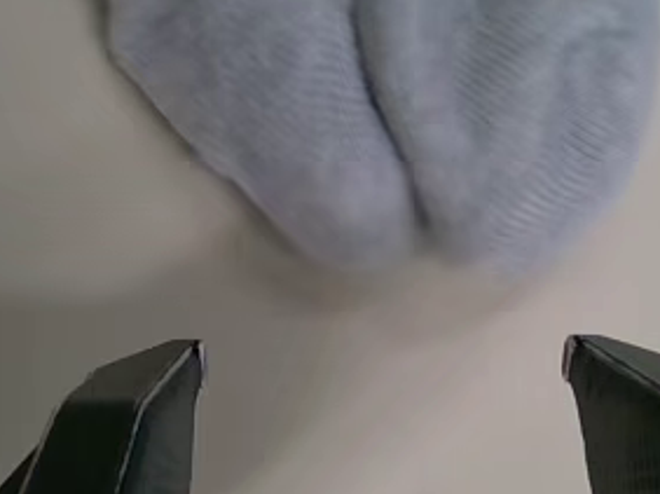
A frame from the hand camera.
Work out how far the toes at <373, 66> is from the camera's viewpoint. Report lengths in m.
About 0.116 metres from the camera.
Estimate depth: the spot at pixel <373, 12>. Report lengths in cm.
I'd say 11.5 centimetres.
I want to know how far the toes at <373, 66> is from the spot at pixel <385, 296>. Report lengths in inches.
Straight line: 1.2 inches.
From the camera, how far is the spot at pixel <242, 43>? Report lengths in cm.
Depth: 11.1 centimetres.
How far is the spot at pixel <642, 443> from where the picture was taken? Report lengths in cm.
Somewhere near 8.1 centimetres.
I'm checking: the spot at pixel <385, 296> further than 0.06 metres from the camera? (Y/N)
Y
